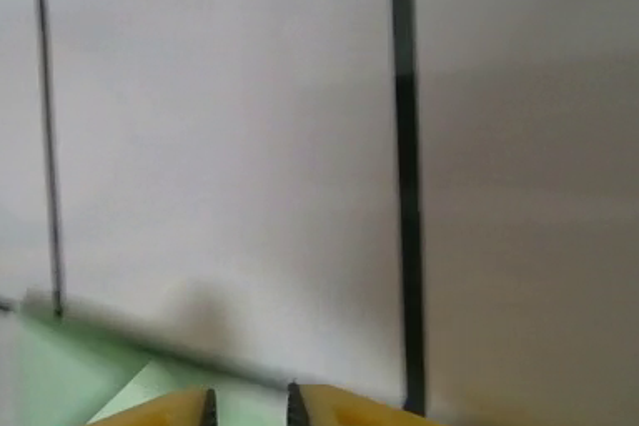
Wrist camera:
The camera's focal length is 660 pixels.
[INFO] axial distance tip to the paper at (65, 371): 0.060 meters.
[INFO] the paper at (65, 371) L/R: Left.
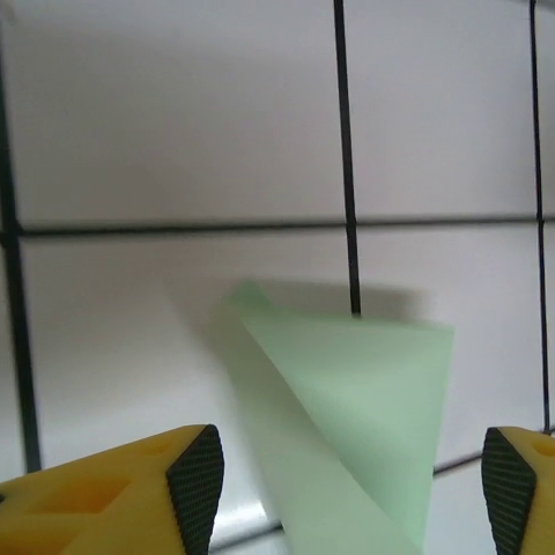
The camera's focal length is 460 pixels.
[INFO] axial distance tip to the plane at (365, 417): 0.058 meters.
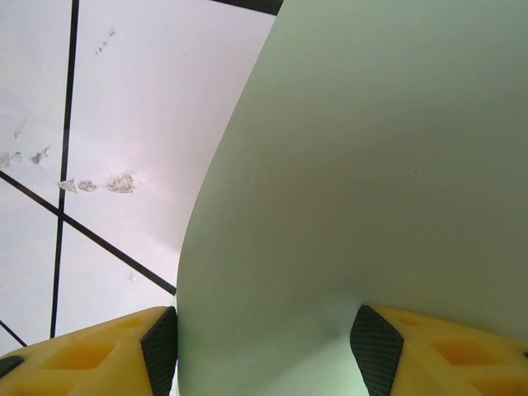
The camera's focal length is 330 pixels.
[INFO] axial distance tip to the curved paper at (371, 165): 0.007 meters.
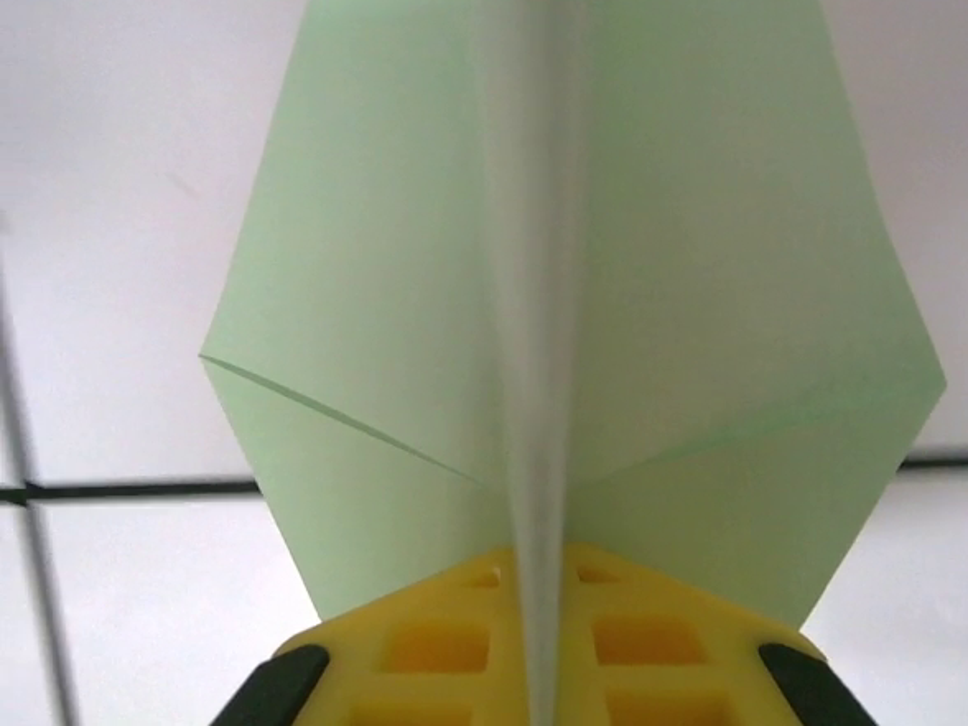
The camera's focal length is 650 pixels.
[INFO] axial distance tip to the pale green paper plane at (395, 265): 0.039 meters.
